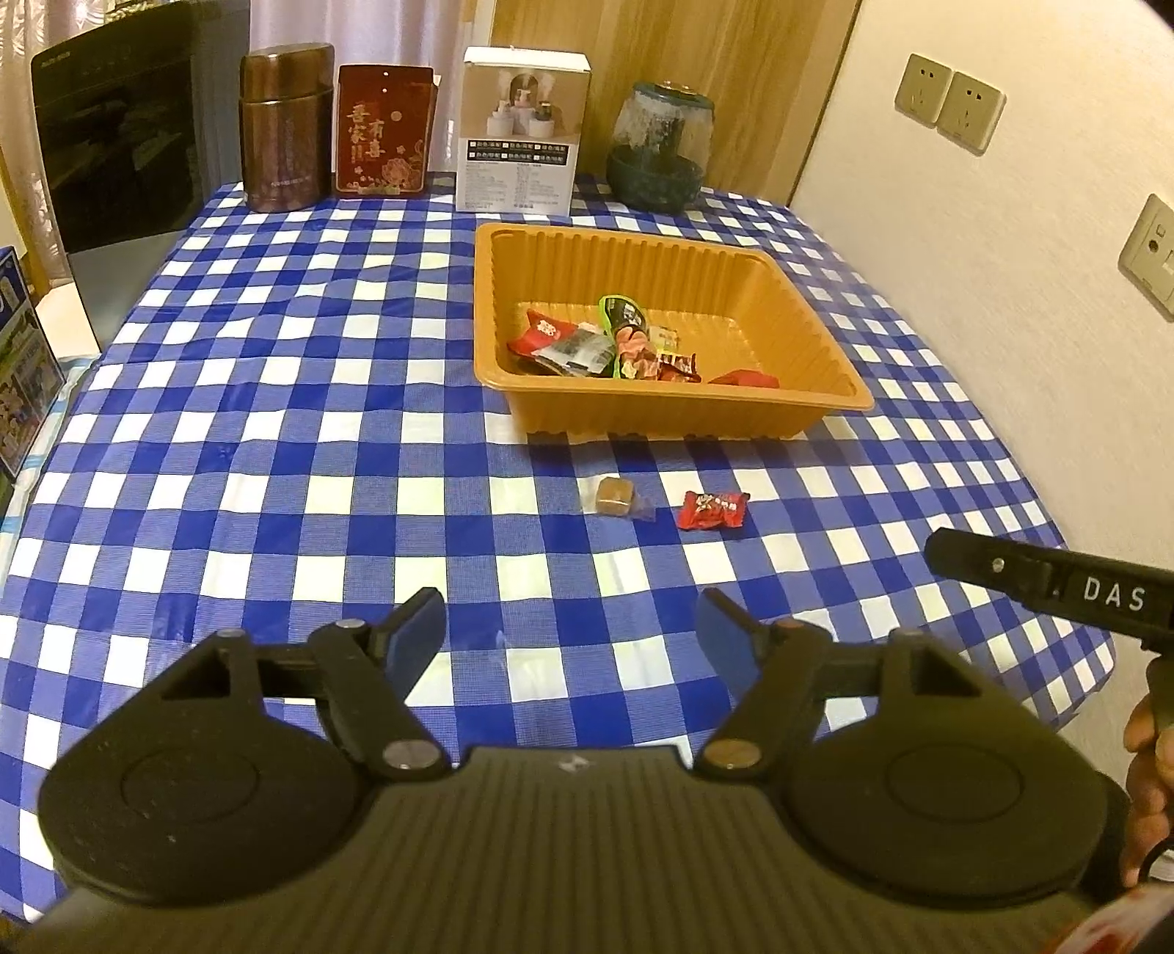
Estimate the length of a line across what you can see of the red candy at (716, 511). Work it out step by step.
True size ≈ 3.9 cm
Opposite edges: (681, 510), (744, 513)
Size in the image = √((744 - 681)² + (513 - 510)²) = 63 px
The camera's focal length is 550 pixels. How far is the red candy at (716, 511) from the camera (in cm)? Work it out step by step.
Depth = focal length × true size / size in the image = 550 × 3.9 / 63 = 34.0 cm
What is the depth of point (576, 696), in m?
0.246
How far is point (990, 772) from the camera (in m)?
0.044
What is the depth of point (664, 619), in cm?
28.1
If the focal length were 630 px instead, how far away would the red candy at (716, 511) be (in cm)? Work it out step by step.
Depth = focal length × true size / size in the image = 630 × 3.9 / 63 = 39.0 cm
